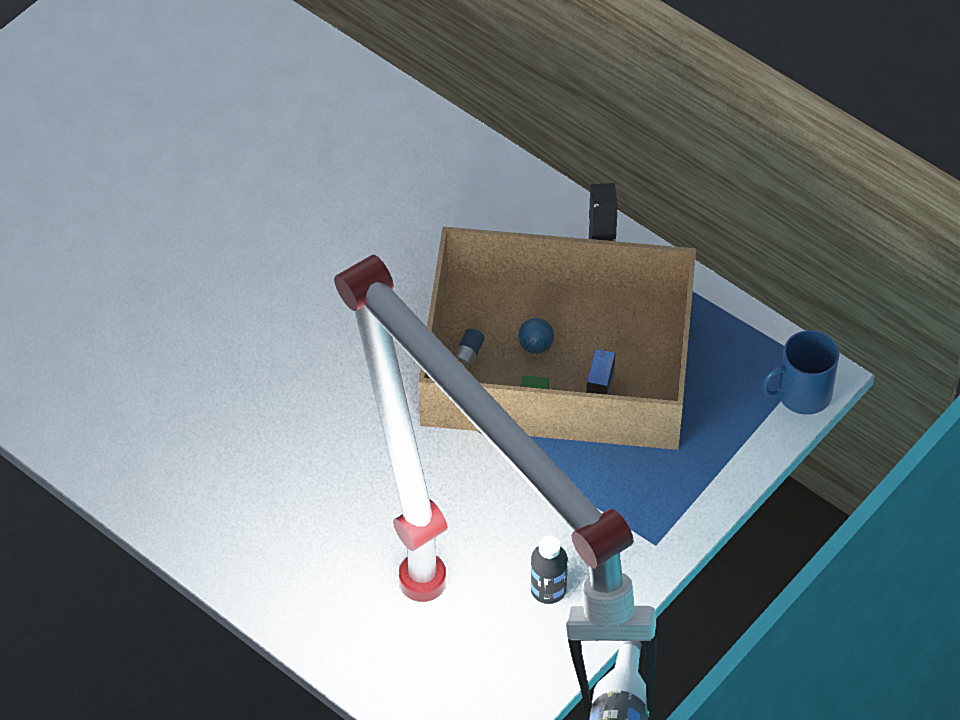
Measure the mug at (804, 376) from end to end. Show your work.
Real size ≈ 12.9 cm
Opposite edges: (786, 407), (829, 336)
Size in pixels = √((829 - 786)² + (407 - 336)²) = 83 px
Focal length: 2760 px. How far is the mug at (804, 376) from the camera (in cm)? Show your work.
Distance from the camera = focal length · real size / size in pixels = 2760 · 12.9 / 83 = 429.0 cm
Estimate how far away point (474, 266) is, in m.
4.414
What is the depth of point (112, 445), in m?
4.258
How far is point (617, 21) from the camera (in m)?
4.676
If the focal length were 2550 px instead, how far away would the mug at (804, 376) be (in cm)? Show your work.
Distance from the camera = focal length · real size / size in pixels = 2550 · 12.9 / 83 = 396.3 cm
